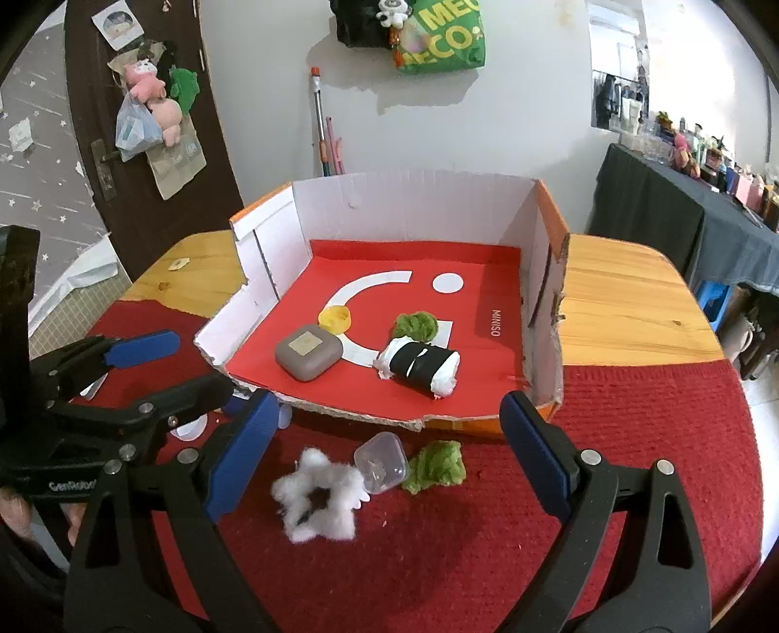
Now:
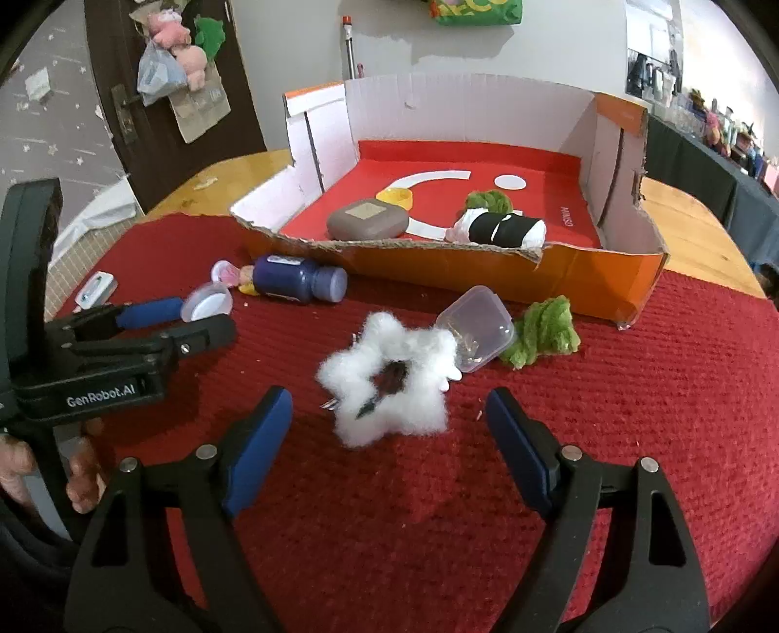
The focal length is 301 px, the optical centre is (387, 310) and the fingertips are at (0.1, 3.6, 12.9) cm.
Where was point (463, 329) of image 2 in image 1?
[376, 459]
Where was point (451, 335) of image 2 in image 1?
[358, 473]
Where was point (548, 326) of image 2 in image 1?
[434, 468]
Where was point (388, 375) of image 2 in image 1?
[318, 494]
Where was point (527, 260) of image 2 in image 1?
[409, 430]
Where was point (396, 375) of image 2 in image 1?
[323, 495]
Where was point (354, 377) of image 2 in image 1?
[295, 494]
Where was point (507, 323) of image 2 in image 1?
[402, 465]
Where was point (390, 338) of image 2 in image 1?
[317, 471]
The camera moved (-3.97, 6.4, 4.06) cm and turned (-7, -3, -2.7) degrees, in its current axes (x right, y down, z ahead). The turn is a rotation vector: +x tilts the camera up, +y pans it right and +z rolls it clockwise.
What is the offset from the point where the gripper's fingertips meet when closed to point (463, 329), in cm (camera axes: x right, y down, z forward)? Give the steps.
In image 1: (376, 459)
Lens distortion: too large to triangulate
Estimated depth ≈ 13.7 cm
Right of the camera = (x - centre x) · depth / focal length = (463 - 387) · 13.7 / 301 = 3.5 cm
Down from the camera = (y - centre y) · depth / focal length = (329 - 310) · 13.7 / 301 = 0.9 cm
Offset = (right, down, depth) - fingertips = (3.5, 0.9, 13.7) - (0.1, 3.6, 12.9) = (3.4, -2.7, 0.8) cm
Would the fingertips close on that exact spot? no
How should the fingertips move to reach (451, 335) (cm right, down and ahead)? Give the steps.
In image 1: (358, 473)
Lens distortion: too large to triangulate
Estimated depth ≈ 12.7 cm
Right of the camera = (x - centre x) · depth / focal length = (451 - 387) · 12.7 / 301 = 2.7 cm
Down from the camera = (y - centre y) · depth / focal length = (335 - 310) · 12.7 / 301 = 1.1 cm
Offset = (right, down, depth) - fingertips = (2.7, 1.1, 12.7) - (0.1, 3.6, 12.9) = (2.6, -2.5, -0.2) cm
Would the fingertips close on that exact spot? no
